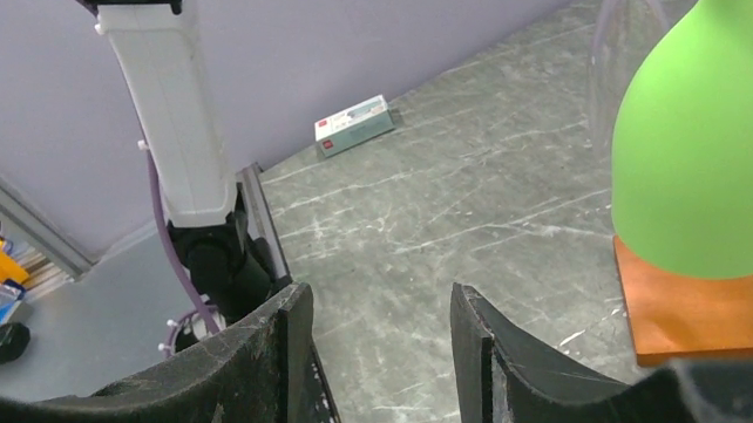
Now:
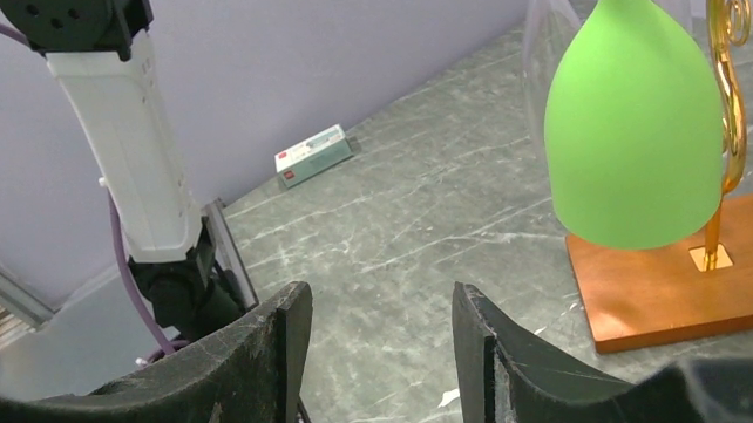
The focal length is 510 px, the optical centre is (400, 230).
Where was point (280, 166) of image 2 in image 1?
[320, 135]
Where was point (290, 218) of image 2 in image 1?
[326, 189]
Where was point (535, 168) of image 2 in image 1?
[586, 158]
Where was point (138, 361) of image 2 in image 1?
[170, 323]
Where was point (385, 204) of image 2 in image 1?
[424, 183]
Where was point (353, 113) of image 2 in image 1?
[398, 82]
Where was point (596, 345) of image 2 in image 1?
[637, 356]
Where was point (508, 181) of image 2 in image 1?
[556, 169]
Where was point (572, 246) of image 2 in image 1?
[620, 248]
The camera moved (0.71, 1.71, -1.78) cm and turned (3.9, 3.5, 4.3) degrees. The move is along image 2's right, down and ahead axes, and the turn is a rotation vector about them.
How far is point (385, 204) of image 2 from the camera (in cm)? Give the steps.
Same point in image 1: (424, 183)
Lens distortion: small
Without the rotation = (424, 183) rotated by (-3.9, -3.5, -4.3) degrees = (391, 217)
Disparity in y = 217 − 204 = 13 px
Pixels from centre = 217 − 230 = -13 px
Depth = (focal length × move down − pixels from centre × move ahead) ÷ disparity = (510 × 1.71 − (-13) × (-1.78)) ÷ 13 = (872.1 − 23.14) ÷ 13 = 848.96 ÷ 13 = 65.3 cm
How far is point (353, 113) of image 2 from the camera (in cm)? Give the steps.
Same point in image 1: (398, 82)
Lens distortion: small
Without the rotation = (398, 82) rotated by (-3.9, -3.5, -4.3) degrees = (357, 120)
Disparity in y = 120 − 113 = 7 px, too small to triangulate
Estimated depth ≈ 84.2 cm
